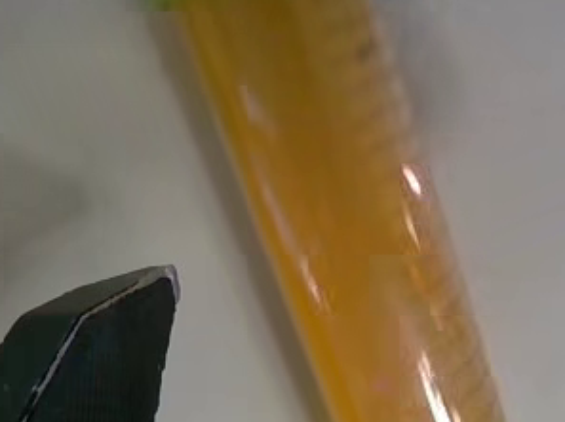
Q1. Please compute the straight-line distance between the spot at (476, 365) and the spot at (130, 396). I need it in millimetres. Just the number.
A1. 64

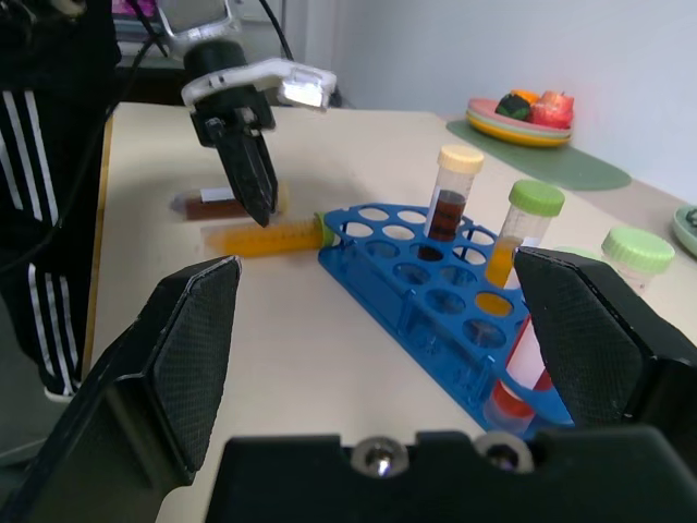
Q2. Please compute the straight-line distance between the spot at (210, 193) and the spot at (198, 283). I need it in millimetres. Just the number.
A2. 364

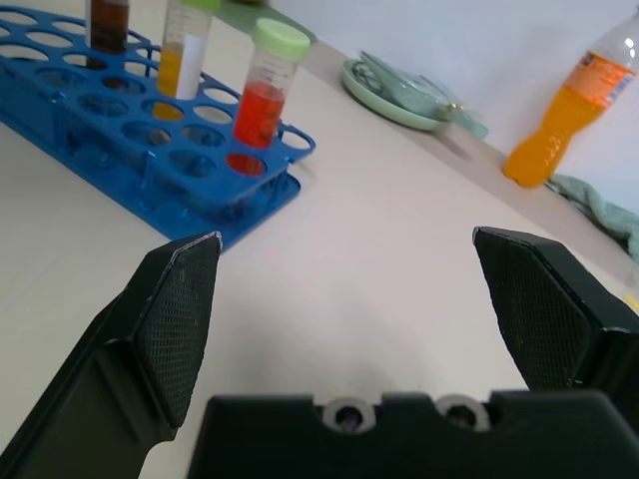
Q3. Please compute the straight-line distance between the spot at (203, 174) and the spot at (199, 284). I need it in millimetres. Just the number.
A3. 166

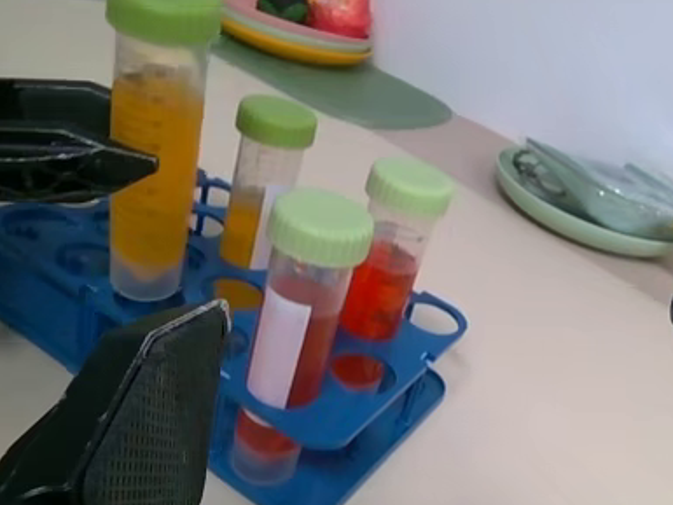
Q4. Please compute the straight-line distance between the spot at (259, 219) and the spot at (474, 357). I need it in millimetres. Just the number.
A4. 151

